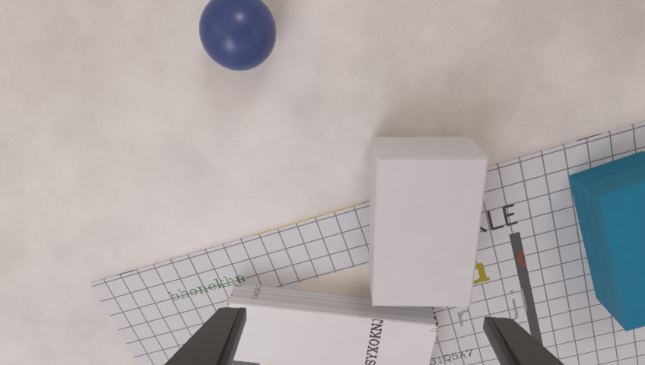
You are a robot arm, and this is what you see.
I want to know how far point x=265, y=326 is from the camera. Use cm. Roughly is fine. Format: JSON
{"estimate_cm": 29}
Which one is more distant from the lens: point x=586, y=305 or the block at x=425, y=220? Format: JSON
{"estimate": "point x=586, y=305"}
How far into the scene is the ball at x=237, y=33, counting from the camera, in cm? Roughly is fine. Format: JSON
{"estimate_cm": 21}
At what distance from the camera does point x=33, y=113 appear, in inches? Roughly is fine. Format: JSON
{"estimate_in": 11}
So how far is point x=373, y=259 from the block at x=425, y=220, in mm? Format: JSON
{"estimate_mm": 40}
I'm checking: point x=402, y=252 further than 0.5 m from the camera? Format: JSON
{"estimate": false}
